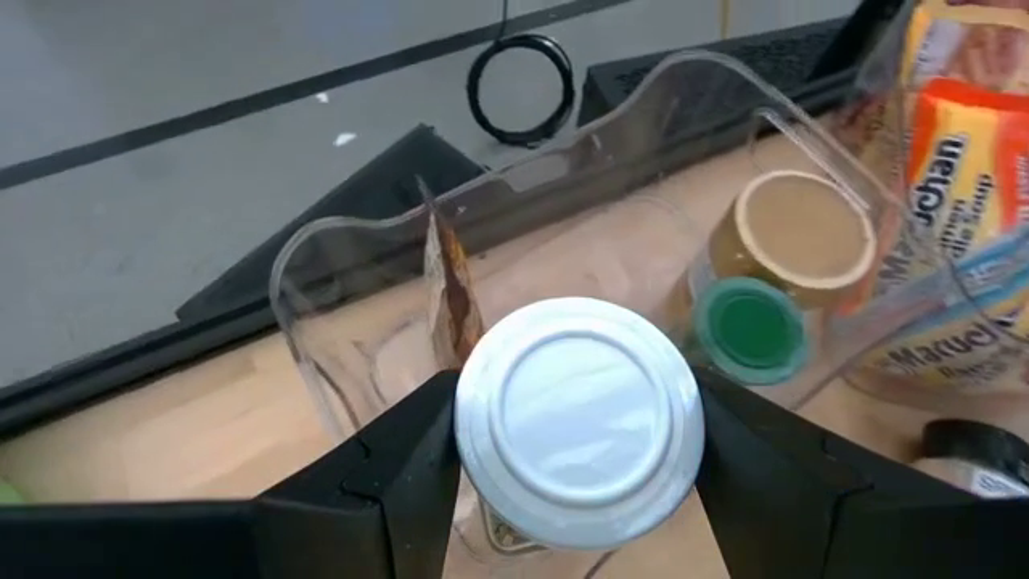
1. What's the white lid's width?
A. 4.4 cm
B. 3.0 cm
A.
